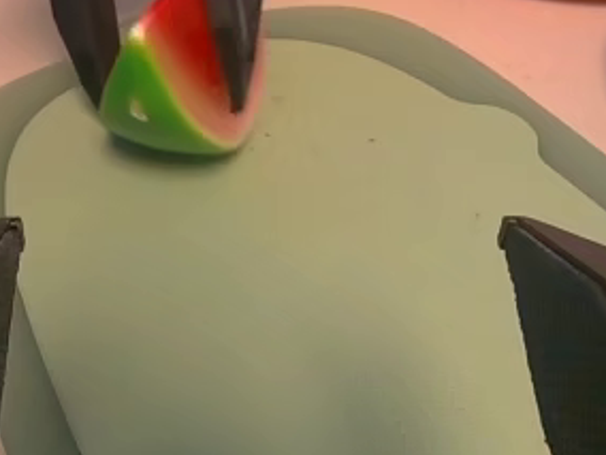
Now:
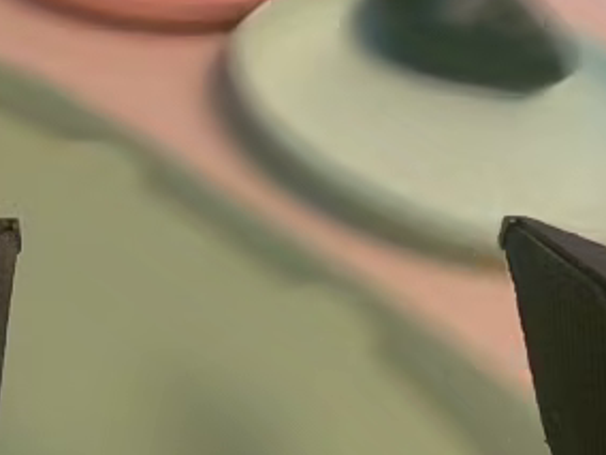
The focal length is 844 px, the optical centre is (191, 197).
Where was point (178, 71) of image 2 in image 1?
[594, 41]
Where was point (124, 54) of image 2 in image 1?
[529, 21]
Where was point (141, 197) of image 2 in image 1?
[535, 165]
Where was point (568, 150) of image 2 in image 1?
out of view
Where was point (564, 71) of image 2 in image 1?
out of view
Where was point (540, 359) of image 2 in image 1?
on the gripper
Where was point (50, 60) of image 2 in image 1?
[452, 22]
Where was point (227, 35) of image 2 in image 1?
out of view
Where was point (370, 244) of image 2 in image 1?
out of view
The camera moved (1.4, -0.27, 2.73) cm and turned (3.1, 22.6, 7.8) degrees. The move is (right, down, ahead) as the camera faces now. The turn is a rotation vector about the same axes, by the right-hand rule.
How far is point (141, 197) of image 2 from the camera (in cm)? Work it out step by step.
In image 1: (535, 165)
Lens distortion: small
Without the rotation = (535, 165) rotated by (-3.1, -22.6, -7.8) degrees = (182, 191)
Shift in x = 182 − 141 = 41 px
Pixels from centre = 182 − 191 = -9 px
Depth = (focal length × move right − pixels from centre × move ahead) ÷ shift = (844 × 1.4 − (-9) × 2.73) ÷ 41 = (1181.6 − (-24.57)) ÷ 41 = 1206.17 ÷ 41 = 29.4 cm
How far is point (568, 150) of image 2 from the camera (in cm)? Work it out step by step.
In image 1: out of view, so can't triangulate
Depth by eye ≈ 33.1 cm
